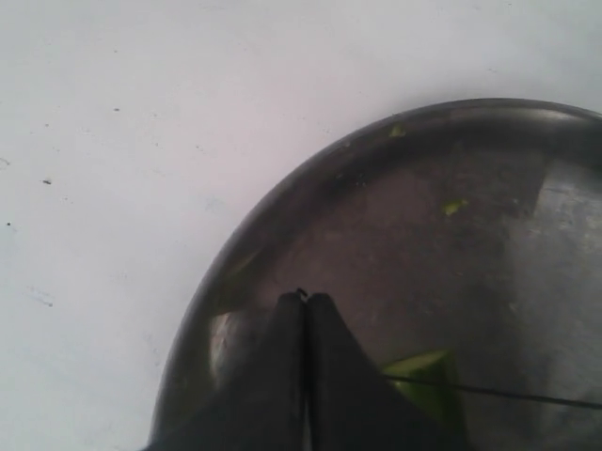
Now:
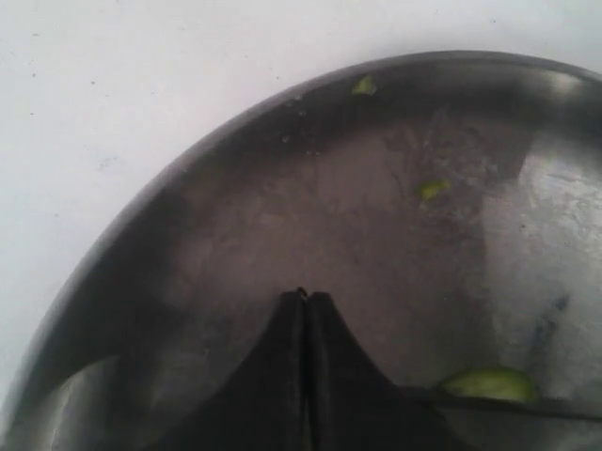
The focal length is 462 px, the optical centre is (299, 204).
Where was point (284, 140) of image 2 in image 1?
[339, 179]
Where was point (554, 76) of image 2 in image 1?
[550, 115]
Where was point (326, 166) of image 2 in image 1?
[371, 197]
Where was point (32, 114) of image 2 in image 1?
[158, 172]
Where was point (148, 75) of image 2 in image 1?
[235, 137]
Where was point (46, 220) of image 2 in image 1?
[173, 247]
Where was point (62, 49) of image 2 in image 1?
[175, 123]
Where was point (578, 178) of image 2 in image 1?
[574, 195]
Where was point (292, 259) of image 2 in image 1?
[350, 268]
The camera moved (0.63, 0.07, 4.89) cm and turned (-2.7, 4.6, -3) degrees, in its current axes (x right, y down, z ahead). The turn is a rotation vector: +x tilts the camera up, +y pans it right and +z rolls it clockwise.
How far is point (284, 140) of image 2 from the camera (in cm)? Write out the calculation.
Match in image 1: (339, 179)
Lens distortion: small
Without the rotation = (339, 179) rotated by (2.7, -4.6, 3) degrees = (304, 158)
Parallax in x = 304 − 284 = 20 px
Pixels from centre = 304 − 299 = 5 px
Depth = (focal length × move right − pixels from centre × move ahead) / parallax = (462 × 0.63 − 5 × 4.89) / 20 = (291.06 − 24.45) / 20 = 266.61 / 20 = 13.3 cm
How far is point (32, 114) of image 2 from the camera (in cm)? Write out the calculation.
Match in image 1: (158, 172)
Lens distortion: small
Without the rotation = (158, 172) rotated by (2.7, -4.6, 3) degrees = (118, 140)
Parallax in x = 118 − 32 = 86 px
Pixels from centre = 118 − 299 = -181 px
Depth = (focal length × move right − pixels from centre × move ahead) / parallax = (462 × 0.63 − (-181) × 4.89) / 86 = (291.06 − (-885.09)) / 86 = 1176.15 / 86 = 13.7 cm
